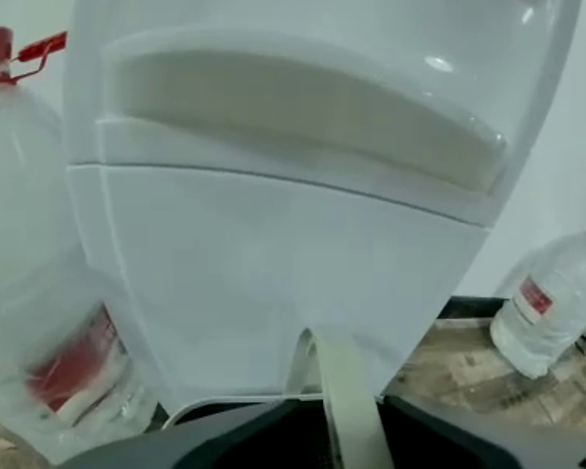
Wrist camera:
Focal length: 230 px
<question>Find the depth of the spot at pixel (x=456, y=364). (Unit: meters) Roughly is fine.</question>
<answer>The camera is 0.44 meters from the spot at pixel (x=456, y=364).</answer>
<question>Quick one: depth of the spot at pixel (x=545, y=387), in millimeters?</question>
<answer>I'd say 339 millimeters.</answer>
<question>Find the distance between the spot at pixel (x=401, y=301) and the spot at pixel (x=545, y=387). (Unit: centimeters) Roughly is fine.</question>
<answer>Roughly 78 centimeters.</answer>
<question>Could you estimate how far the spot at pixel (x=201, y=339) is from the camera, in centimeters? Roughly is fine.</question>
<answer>Somewhere near 16 centimeters.</answer>
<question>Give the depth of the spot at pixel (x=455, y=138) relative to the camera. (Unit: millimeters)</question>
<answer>100 millimeters.</answer>
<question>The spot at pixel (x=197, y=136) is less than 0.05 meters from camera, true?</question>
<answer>no</answer>
